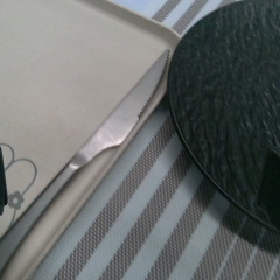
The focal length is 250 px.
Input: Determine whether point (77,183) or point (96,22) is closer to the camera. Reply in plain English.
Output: Point (77,183), it seems.
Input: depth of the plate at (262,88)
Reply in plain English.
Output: It's roughly 21.0 cm from the lens.
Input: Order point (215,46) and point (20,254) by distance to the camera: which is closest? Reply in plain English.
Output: Closer: point (20,254)
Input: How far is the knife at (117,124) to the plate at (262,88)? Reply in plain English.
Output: It comes to 11.6 cm.
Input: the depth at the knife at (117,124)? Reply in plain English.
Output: I'd say 19.2 cm.
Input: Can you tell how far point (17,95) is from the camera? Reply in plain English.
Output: Its depth is about 19.9 cm.
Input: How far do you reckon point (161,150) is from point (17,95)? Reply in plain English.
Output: The distance is about 12.5 cm.
